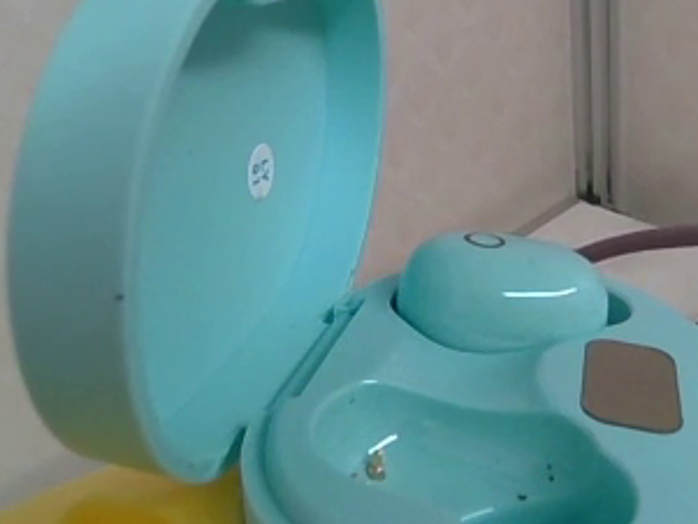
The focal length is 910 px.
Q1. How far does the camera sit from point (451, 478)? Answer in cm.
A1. I'd estimate 7.7cm.

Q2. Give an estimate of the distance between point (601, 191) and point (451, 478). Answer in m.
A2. Best guess: 0.874m.

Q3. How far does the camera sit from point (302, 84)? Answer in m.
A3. 0.098m or so.

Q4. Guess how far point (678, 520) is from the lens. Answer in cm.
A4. Looks like 6.4cm.

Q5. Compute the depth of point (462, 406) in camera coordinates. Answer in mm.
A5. It's roughly 79mm from the lens.

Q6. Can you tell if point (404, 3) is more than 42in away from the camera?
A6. nope

